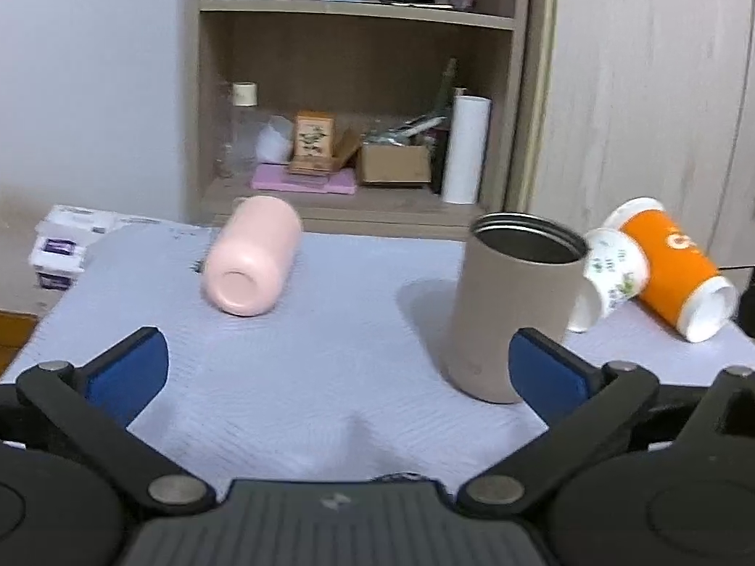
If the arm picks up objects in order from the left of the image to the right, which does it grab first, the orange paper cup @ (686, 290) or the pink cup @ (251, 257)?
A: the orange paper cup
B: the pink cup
B
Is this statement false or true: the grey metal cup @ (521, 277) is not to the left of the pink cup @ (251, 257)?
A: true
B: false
A
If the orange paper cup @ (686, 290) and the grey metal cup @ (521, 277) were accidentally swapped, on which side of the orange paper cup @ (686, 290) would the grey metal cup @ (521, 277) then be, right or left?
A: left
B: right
B
